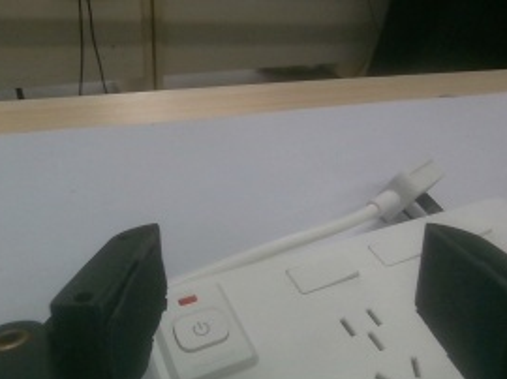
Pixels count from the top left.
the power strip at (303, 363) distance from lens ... 14.0 centimetres
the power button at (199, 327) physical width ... 1.8 centimetres
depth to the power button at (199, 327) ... 14.3 centimetres
